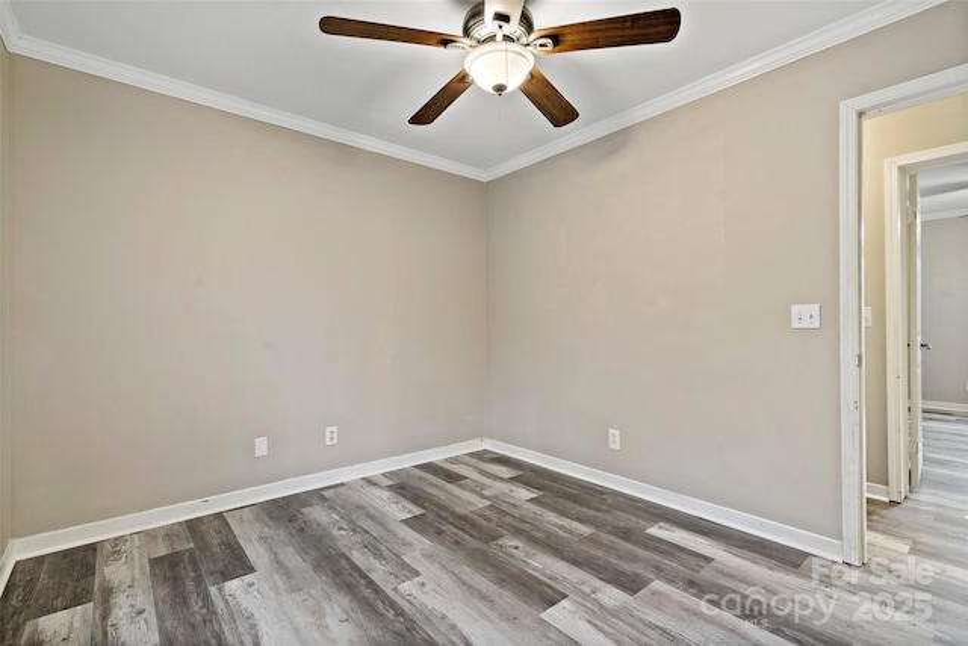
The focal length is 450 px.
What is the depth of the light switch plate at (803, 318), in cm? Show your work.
Opposite edges: (790, 316), (820, 316)
True span ≈ 14.6 cm
Span in pixels = 820 − 790 = 30 px
Distance from the camera = focal length × true span / span in pixels = 450 × 14.6 / 30 = 219.0 cm
